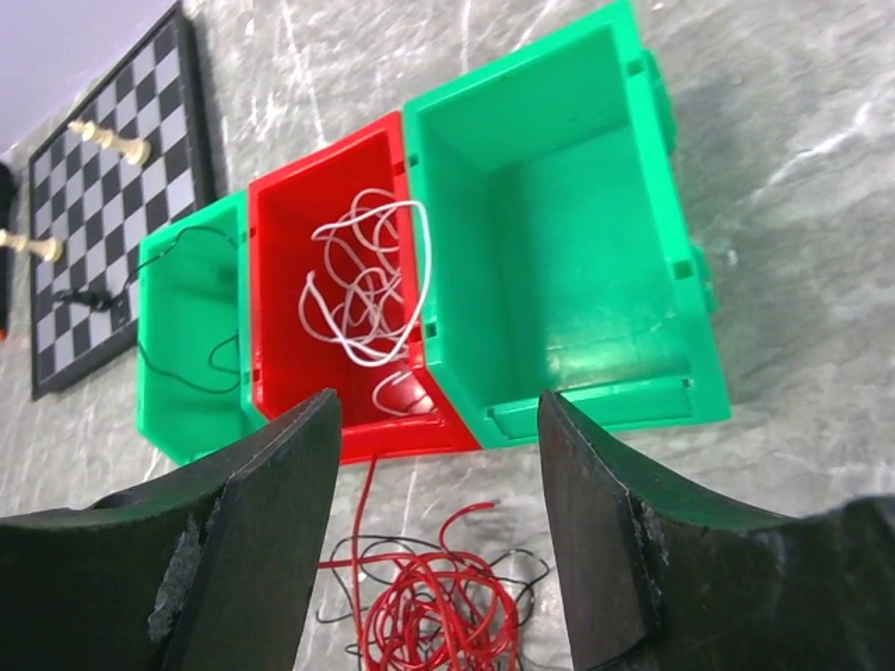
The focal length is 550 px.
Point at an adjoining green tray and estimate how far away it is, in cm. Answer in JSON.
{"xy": [574, 283], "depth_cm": 30.5}
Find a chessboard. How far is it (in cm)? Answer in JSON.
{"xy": [98, 203], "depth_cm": 56.6}
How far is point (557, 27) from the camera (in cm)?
33.7
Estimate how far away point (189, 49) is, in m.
0.53
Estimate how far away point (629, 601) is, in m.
0.07
